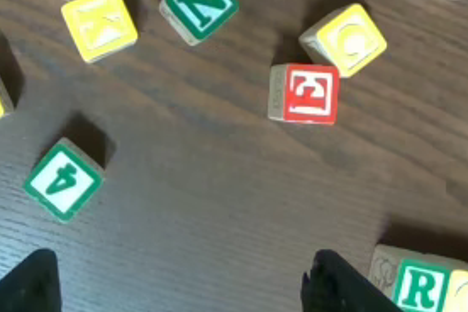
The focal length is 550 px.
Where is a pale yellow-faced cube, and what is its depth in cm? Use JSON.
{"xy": [341, 41], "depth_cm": 29.0}
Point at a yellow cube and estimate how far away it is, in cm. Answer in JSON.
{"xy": [97, 16], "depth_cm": 27.5}
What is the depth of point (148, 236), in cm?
30.8
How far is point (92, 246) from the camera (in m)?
0.30
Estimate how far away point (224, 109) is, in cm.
31.3
